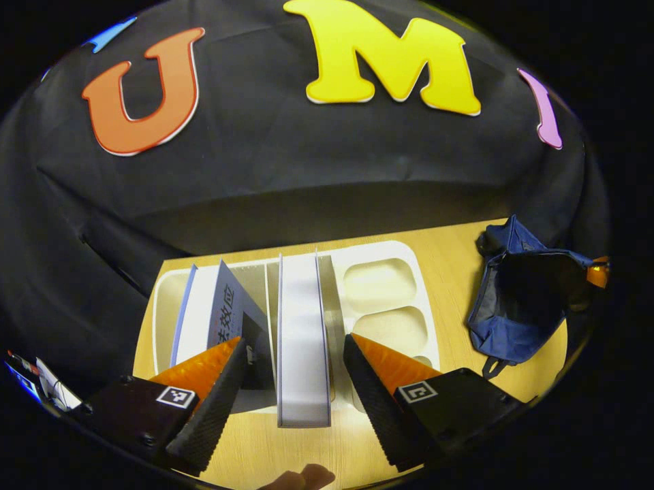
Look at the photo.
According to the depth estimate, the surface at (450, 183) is 40 centimeters from the camera.
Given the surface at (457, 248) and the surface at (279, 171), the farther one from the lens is the surface at (457, 248).
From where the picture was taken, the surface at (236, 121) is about 26 centimeters away.
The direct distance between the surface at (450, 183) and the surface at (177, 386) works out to 53 centimeters.
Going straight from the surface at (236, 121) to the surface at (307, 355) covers 36 centimeters.
